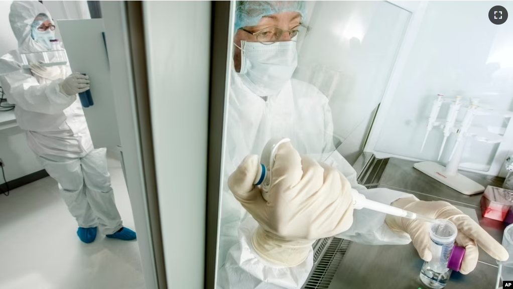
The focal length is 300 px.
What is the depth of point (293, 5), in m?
0.524
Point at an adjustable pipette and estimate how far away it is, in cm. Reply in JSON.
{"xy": [356, 196], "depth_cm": 46.4}
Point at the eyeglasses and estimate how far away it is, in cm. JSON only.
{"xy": [277, 33], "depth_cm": 51.7}
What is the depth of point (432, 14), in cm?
80.1
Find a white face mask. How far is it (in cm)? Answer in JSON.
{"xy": [267, 66], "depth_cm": 53.7}
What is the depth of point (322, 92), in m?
0.686
